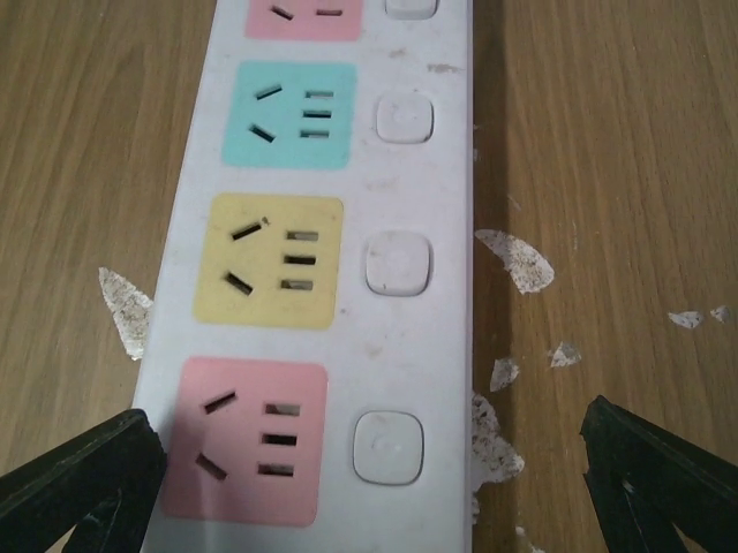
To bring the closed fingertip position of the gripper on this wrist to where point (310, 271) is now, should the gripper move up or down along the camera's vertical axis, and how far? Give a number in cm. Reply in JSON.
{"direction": "up", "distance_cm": 3.5}

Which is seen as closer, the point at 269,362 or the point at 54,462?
the point at 54,462

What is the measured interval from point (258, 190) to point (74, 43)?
0.12 metres

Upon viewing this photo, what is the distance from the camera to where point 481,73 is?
0.529 ft

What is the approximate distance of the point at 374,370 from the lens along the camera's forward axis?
4.01 inches

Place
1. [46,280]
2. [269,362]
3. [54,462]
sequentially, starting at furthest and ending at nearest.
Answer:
[46,280]
[269,362]
[54,462]

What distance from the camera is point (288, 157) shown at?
0.12m

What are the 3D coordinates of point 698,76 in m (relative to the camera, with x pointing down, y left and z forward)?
(-0.072, -0.116, 0.159)

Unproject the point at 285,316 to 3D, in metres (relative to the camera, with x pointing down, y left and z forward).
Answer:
(0.009, 0.020, 0.106)

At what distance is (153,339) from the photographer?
0.10m

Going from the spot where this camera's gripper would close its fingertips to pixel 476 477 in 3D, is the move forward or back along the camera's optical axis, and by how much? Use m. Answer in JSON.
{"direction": "forward", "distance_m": 0.027}

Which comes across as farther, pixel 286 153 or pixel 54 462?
pixel 286 153

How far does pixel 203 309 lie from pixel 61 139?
0.338 ft

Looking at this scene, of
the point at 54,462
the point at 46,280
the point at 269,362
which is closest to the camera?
the point at 54,462

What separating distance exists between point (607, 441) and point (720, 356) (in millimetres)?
73

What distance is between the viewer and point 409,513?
0.09 meters

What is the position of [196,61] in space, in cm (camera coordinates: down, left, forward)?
(-8.0, 6.5, 16.6)

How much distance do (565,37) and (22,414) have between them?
219 mm

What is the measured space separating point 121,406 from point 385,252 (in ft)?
0.30

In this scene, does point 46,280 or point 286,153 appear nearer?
point 286,153

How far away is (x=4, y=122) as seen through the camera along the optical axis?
16.1 cm

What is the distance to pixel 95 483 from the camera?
7.3cm

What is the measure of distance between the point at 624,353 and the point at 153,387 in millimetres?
127

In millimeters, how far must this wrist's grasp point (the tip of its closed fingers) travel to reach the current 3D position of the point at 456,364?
24

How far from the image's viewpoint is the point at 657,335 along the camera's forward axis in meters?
0.13

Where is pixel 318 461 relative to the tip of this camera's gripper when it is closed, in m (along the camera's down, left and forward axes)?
(0.006, 0.012, 0.001)

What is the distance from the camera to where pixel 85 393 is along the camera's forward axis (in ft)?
0.43
